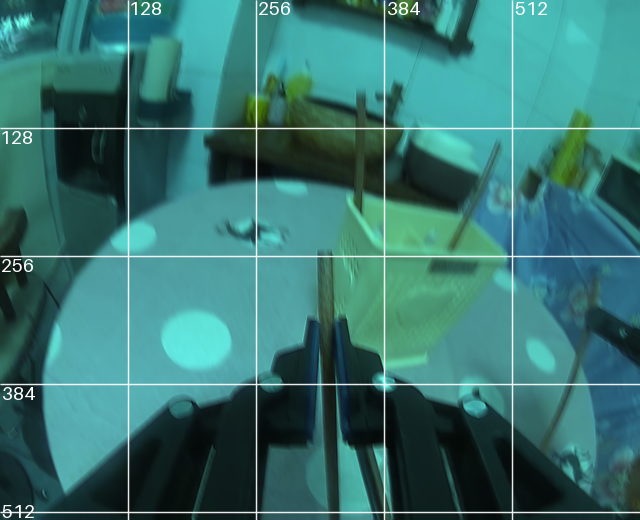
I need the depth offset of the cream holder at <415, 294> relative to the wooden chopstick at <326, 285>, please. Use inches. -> 3.3 in
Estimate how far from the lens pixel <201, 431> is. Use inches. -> 2.4 in
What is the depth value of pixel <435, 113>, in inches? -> 41.2 in
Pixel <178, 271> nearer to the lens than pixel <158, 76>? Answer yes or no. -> yes
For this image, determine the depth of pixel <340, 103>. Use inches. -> 39.6 in
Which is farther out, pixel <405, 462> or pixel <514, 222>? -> pixel <514, 222>
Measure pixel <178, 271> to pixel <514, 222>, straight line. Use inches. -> 35.0 in
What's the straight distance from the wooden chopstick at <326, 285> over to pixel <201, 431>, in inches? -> 3.2 in
